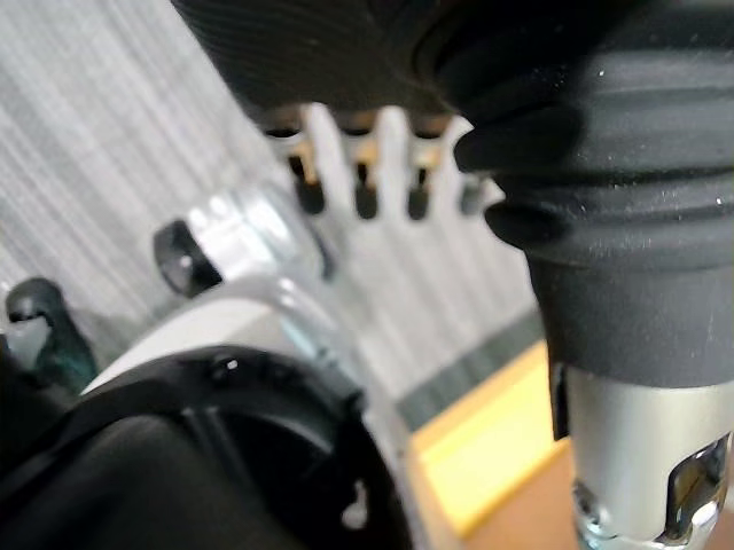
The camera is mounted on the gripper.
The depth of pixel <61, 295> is 0.50 m.
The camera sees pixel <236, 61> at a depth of 0.08 m.
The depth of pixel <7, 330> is 0.46 m.
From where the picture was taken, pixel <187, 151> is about 0.52 m away.
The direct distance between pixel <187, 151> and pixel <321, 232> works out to 0.23 m.
